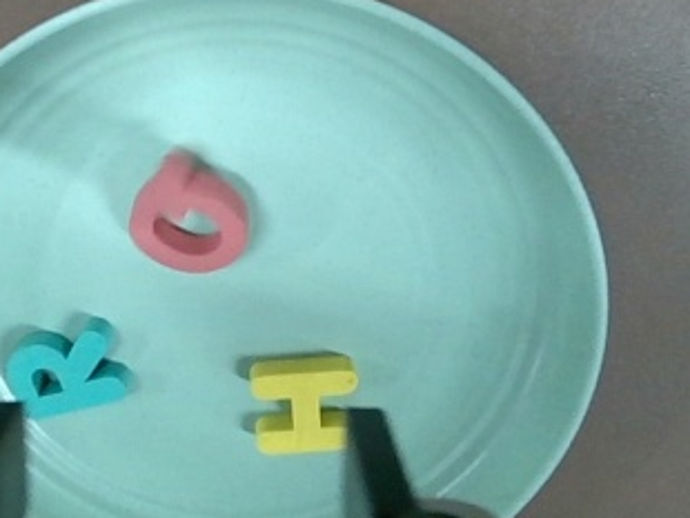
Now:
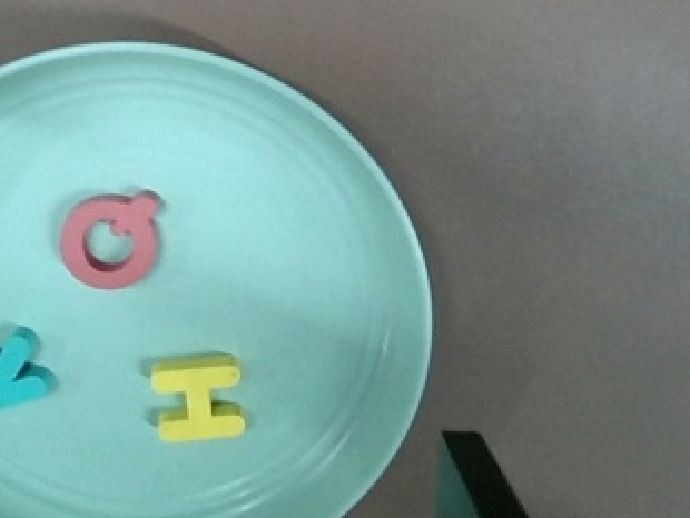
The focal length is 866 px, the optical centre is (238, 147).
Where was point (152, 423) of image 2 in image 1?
[249, 431]
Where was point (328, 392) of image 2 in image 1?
[460, 400]
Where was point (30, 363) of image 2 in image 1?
[105, 360]
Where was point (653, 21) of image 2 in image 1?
out of view
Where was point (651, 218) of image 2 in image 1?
out of view
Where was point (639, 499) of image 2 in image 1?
out of view
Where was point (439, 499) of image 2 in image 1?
on the gripper
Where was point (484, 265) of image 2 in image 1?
[658, 253]
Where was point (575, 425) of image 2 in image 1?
out of view
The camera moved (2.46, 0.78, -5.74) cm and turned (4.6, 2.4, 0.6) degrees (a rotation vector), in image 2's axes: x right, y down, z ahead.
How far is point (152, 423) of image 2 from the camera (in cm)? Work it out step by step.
Match in image 1: (249, 431)
Lens distortion: small
With the camera's turn undone = (249, 431) rotated by (-4.6, -2.4, -0.6) degrees = (216, 510)
Shift in y = 510 - 423 = 87 px
Pixels from centre = 510 - 147 = 363 px
Depth = (focal length * move down - pixels from centre * move ahead) / shift = (866 * 0.78 - 363 * (-5.74)) / 87 = (675.48 - (-2083.62)) / 87 = 2759.1 / 87 = 31.7 cm
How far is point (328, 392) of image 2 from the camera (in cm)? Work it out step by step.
Match in image 1: (460, 400)
Lens distortion: small
With the camera's turn undone = (460, 400) rotated by (-4.6, -2.4, -0.6) degrees = (430, 472)
Shift in x = 430 - 328 = 102 px
Pixels from centre = 430 - 238 = 192 px
Depth = (focal length * move right - pixels from centre * move ahead) / shift = (866 * 2.46 - 192 * (-5.74)) / 102 = (2130.36 - (-1102.08)) / 102 = 3232.44 / 102 = 31.7 cm
